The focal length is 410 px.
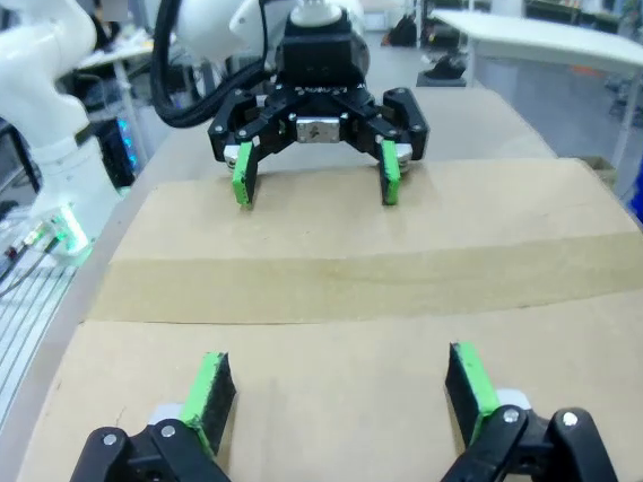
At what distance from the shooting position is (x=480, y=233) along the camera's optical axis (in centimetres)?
21.3

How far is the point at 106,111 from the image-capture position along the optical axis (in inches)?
83.73

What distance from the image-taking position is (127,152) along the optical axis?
6.788 feet

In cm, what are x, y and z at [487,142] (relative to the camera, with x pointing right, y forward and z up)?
(23.4, 53.2, 13.9)

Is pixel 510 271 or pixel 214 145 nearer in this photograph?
pixel 510 271

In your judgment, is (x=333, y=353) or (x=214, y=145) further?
(x=214, y=145)

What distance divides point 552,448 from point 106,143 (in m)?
2.180

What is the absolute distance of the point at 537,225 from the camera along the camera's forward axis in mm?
216

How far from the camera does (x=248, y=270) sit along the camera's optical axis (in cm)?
20.0

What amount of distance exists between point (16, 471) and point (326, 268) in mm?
280

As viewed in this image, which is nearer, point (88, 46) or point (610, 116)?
point (88, 46)

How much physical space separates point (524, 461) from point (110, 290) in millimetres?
197

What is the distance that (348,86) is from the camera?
29.1 centimetres

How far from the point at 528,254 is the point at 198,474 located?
0.187 metres

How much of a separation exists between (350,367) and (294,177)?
16.3 centimetres

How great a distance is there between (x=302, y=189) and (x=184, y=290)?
114 millimetres

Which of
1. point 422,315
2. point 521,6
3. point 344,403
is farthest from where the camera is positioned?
point 521,6

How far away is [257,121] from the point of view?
267mm

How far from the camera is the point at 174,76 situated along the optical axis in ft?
6.192

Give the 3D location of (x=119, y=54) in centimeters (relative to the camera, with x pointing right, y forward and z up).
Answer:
(-102.0, 173.4, 94.1)

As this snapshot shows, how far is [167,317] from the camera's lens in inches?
6.93

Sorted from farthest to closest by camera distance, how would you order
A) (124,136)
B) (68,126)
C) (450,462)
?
(124,136) → (68,126) → (450,462)

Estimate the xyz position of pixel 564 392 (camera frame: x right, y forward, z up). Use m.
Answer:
(0.095, 0.132, -0.059)
